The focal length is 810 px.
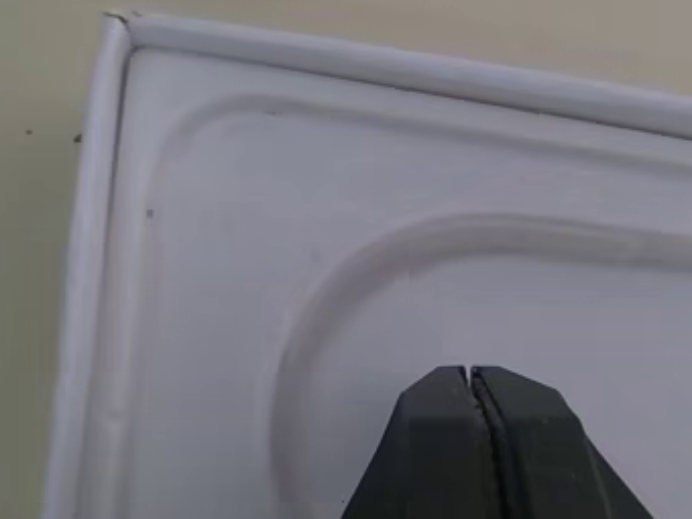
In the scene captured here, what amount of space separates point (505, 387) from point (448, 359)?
0.081 feet

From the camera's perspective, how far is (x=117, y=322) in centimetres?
9.6

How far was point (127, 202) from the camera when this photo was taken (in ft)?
0.33

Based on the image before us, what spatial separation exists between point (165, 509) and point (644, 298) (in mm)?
70

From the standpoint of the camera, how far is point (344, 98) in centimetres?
11.2

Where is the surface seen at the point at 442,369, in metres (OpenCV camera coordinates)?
(0.011, 0.012, 0.088)

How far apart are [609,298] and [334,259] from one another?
4.0cm

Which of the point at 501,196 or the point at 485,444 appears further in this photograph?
the point at 501,196

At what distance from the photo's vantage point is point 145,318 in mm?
97

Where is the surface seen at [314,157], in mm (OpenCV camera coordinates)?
(-4, -13, 108)

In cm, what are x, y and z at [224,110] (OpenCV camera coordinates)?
(-1.5, -1.9, 10.8)

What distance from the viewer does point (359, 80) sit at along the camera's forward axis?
113 mm

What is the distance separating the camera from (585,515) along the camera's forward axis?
6.3 cm

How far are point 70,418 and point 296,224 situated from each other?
0.04m

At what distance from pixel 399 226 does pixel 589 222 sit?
27 millimetres

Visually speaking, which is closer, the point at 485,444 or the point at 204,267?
the point at 485,444

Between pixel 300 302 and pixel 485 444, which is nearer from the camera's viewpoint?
pixel 485 444

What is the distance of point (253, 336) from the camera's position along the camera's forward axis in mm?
99

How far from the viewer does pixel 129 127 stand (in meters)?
0.10

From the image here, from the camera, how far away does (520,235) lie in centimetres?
11.0

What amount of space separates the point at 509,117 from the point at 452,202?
1.6 centimetres
